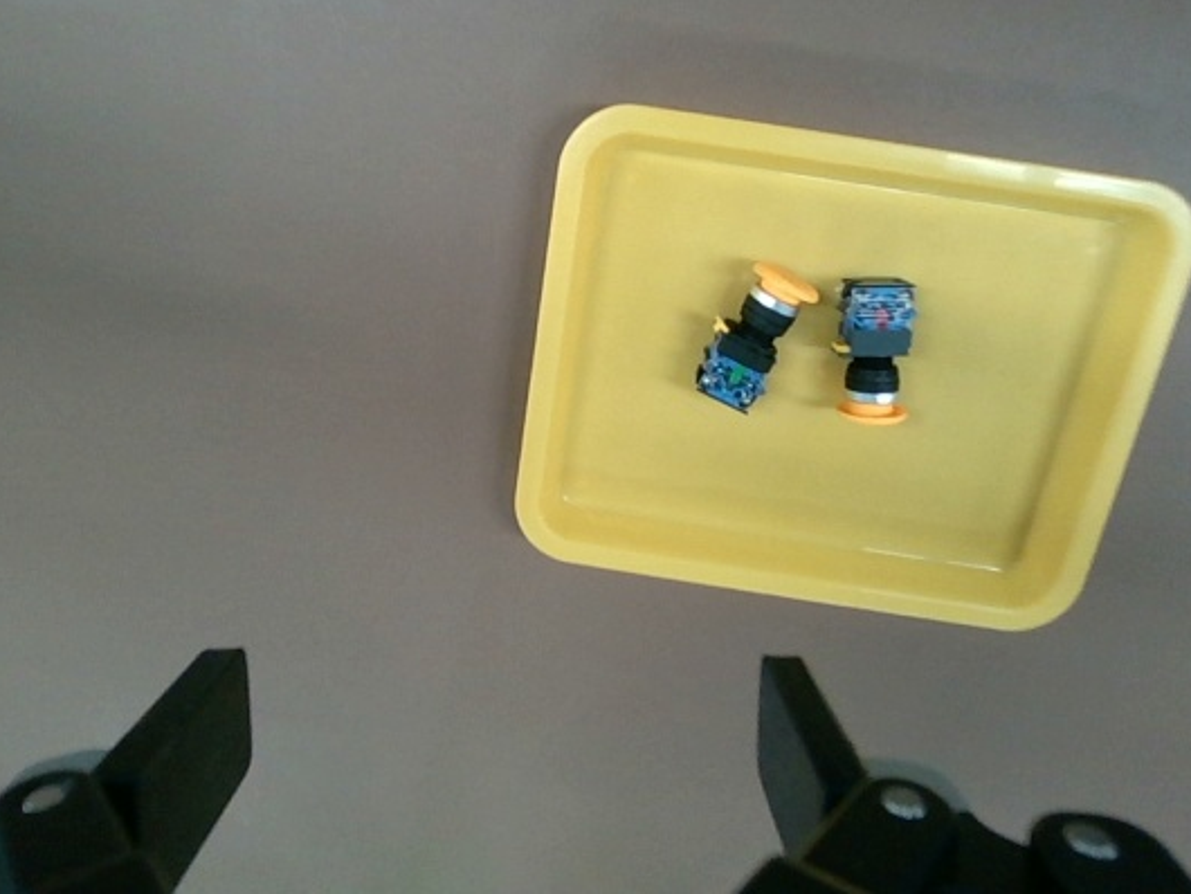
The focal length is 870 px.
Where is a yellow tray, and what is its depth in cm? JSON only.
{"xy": [960, 513], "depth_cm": 52.0}
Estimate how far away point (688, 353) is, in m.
0.505
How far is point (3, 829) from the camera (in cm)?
10.1
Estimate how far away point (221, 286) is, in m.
0.513
